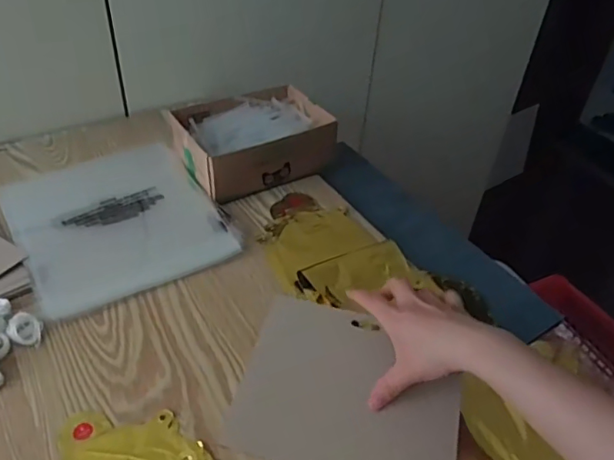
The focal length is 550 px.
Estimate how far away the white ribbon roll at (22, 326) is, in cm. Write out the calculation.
Endpoints: (5, 329), (42, 329)
True size ≈ 3.3 cm
Apparent size = 42 − 5 = 37 px
Depth = focal length × true size ÷ apparent size = 550 × 3.3 ÷ 37 = 49.1 cm
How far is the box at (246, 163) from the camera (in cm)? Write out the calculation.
Endpoints: (178, 153), (336, 120)
True size ≈ 21.0 cm
Apparent size = √((336 − 178)² + (153 − 120)²) = 161 px
Depth = focal length × true size ÷ apparent size = 550 × 21.0 ÷ 161 = 71.7 cm
